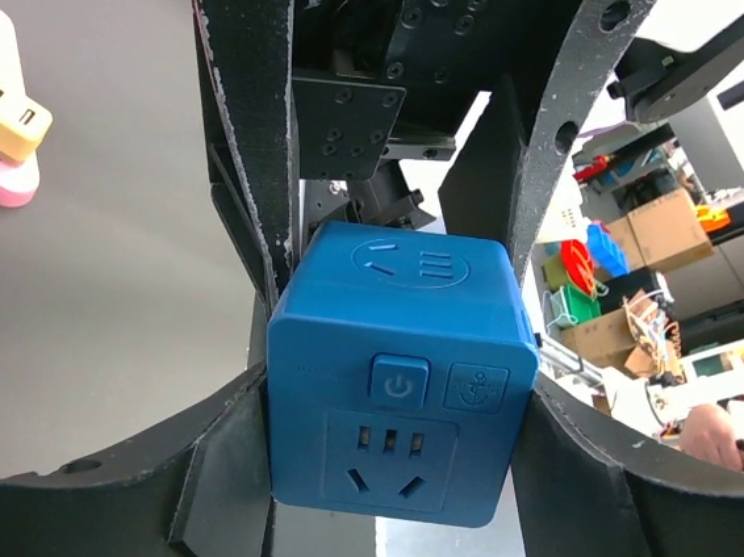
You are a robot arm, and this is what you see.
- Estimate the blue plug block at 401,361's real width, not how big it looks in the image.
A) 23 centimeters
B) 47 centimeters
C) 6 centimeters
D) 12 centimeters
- C
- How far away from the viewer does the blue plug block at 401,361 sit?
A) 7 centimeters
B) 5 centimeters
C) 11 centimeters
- C
